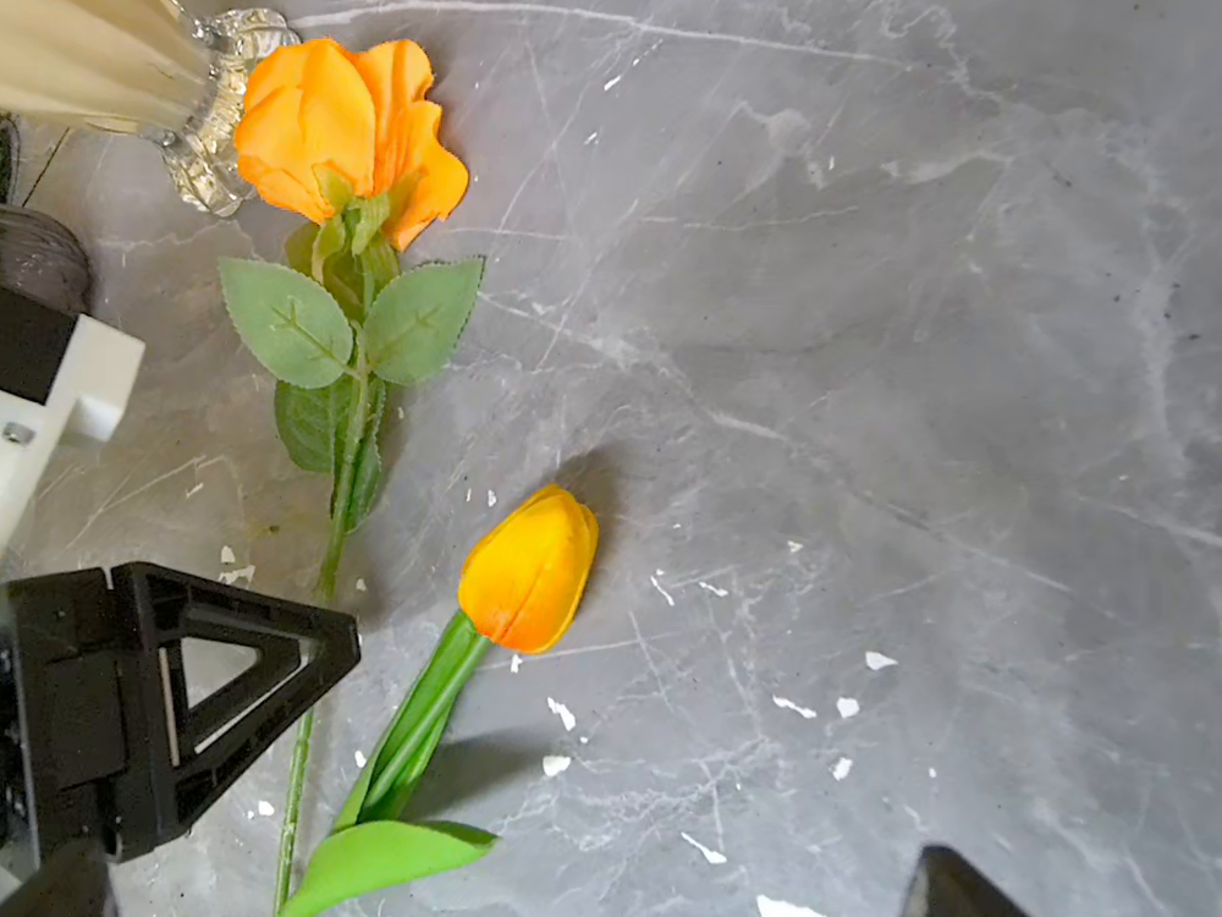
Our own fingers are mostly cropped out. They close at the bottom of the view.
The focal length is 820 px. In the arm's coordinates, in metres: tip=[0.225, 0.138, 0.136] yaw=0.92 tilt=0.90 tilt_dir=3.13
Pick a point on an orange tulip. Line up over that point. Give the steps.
Orange tulip: pixel (528, 563)
Going straight down, the gripper lands at: (830, 746)
Error right in the picture ≈ -0.069 m
Error up in the picture ≈ 0.041 m
Picture right, in the arm's axes = (cos(yaw), sin(yaw)) = (cos(0.92), sin(0.92)) = (0.606, 0.796)
Picture up, in the arm's axes = (-sin(yaw), cos(yaw)) = (-0.796, 0.606)
Move = error right · picture right + error up · picture up = -0.069 · (0.606, 0.796) + 0.041 · (-0.796, 0.606) = (-0.074, -0.030) m
Target = tip + move = (0.225, 0.138) + (-0.074, -0.030) = (0.151, 0.108) m
Distance to move = √((-0.074)² + (-0.030)²) = 0.080 m
Lined up to begin with (within 0.02 m)? 0.080 ≥ 0.02, so no
